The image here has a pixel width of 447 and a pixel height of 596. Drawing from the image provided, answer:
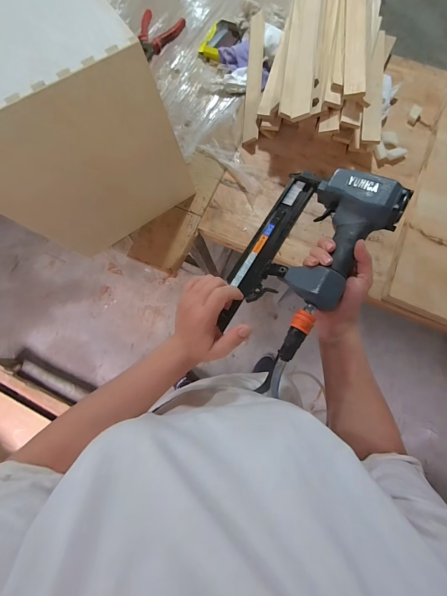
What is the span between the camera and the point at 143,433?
10.89 inches

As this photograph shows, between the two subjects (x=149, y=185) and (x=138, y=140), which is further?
(x=149, y=185)

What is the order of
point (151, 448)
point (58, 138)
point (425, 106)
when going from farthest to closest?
point (425, 106) → point (58, 138) → point (151, 448)

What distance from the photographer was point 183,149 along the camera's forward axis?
646 mm

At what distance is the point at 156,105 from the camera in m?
0.373

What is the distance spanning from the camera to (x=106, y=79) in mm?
312

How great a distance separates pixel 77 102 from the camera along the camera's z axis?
320 millimetres

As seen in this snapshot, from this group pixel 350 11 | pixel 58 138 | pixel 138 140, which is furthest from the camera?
pixel 350 11

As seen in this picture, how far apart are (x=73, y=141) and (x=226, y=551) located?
0.454m

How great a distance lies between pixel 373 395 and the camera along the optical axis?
1.175 feet

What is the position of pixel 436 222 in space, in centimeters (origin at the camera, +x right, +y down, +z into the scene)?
(45.2, -16.2, 52.1)

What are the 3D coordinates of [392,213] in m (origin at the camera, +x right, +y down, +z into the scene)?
(0.219, -0.111, 0.322)

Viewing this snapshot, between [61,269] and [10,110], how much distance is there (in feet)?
4.201

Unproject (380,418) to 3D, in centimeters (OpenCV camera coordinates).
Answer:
(20.3, 14.9, 35.4)

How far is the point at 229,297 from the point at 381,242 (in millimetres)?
441

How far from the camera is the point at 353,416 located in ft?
1.176

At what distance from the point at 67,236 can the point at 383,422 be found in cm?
56.4

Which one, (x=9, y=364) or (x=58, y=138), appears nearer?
(x=58, y=138)

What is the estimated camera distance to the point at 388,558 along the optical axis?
0.189 m

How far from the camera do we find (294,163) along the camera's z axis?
0.611 meters

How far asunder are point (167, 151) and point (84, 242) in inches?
9.21

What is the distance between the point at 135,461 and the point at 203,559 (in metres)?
0.085

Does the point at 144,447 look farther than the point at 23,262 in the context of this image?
No
